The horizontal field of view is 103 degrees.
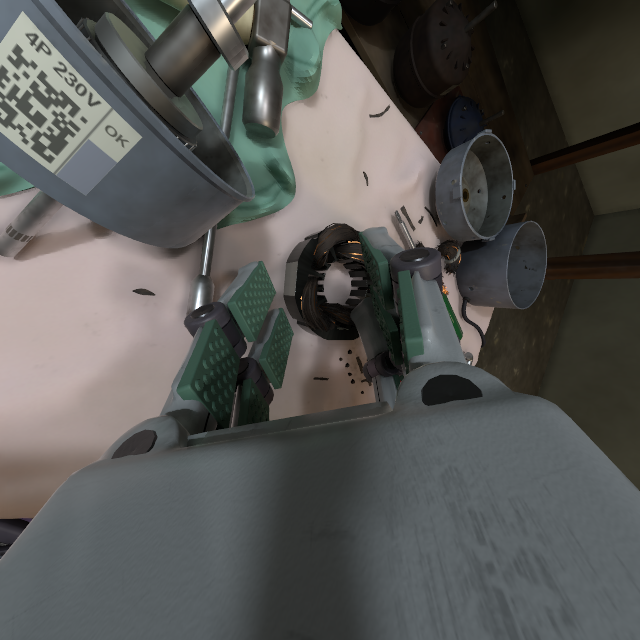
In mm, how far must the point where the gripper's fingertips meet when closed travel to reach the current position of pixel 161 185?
79

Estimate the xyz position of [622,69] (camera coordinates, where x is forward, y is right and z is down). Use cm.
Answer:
(111.7, 134.2, -111.1)

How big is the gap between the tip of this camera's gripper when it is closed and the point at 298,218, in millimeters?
112

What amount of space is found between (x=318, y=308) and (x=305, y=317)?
0.040 feet

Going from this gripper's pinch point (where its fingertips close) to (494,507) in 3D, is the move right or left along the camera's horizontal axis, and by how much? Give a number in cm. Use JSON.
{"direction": "right", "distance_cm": 1.6}

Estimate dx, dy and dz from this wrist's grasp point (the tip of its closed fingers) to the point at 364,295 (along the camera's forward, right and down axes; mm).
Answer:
(97, 39, -13)

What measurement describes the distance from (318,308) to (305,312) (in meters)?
0.010

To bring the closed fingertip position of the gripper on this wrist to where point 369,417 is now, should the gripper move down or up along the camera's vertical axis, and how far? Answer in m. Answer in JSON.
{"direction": "down", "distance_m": 0.023}

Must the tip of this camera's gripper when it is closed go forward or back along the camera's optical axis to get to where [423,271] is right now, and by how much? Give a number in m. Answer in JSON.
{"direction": "back", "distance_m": 0.053}

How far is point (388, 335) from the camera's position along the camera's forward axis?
106mm

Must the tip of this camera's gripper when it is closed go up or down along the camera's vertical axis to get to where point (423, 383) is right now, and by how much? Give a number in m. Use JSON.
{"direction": "down", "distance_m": 0.019}

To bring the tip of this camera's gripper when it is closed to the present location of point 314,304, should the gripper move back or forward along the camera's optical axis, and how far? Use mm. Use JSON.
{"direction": "forward", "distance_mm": 54}

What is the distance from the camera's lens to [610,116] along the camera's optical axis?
4.207 ft

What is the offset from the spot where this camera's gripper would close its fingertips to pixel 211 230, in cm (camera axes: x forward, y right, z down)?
(3.9, -7.3, -5.1)

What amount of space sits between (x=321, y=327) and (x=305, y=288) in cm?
3.2

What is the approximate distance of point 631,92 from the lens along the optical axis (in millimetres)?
1173

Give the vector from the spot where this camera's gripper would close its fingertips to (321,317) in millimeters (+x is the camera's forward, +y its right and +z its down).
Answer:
(59, 0, 7)

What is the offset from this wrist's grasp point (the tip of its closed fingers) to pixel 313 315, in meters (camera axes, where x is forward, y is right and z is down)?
(0.054, -0.006, 0.005)

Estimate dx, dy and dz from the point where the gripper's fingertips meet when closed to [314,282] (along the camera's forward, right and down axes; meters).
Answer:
(0.057, -0.005, -0.019)

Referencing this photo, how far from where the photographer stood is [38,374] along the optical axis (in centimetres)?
14.1
